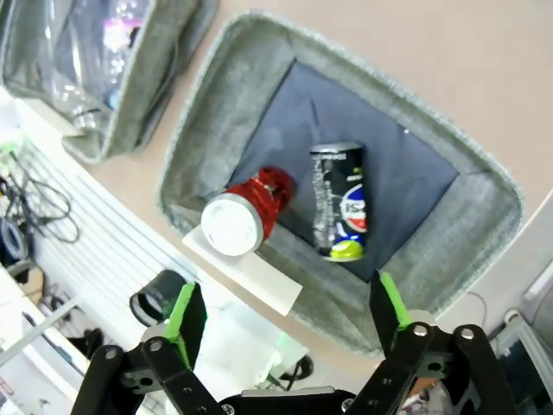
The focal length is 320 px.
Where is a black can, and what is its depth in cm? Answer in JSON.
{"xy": [338, 200], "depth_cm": 28.6}
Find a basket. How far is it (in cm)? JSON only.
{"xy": [484, 181], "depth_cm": 25.8}
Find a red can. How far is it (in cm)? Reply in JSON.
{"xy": [241, 216], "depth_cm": 23.0}
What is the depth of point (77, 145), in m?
0.317
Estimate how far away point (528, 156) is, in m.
0.267
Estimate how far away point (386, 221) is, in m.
0.325
